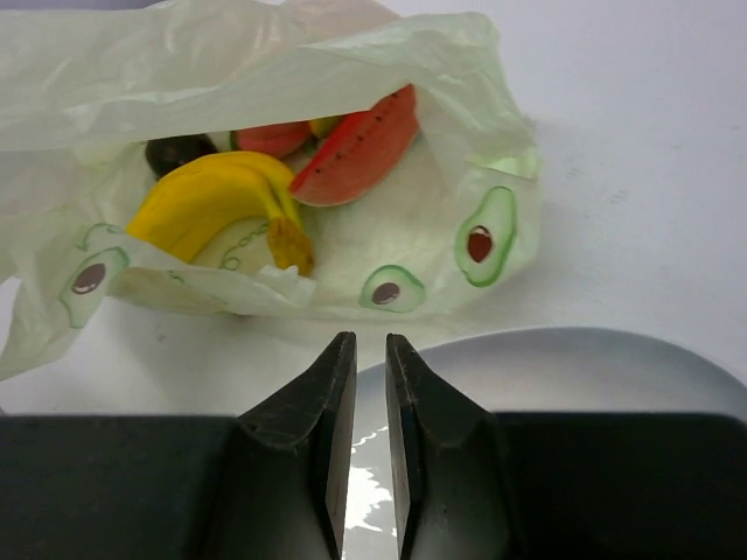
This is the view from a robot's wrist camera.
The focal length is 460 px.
[request] Please find the distance between the yellow banana at <215, 203> and the gripper's fingertips. Give it in inches. Just the number.
[reply] 10.4
[request] Please find the distance between the red watermelon slice at <356, 146> and the gripper's fingertips. Give it in inches. Just the number.
[reply] 8.8
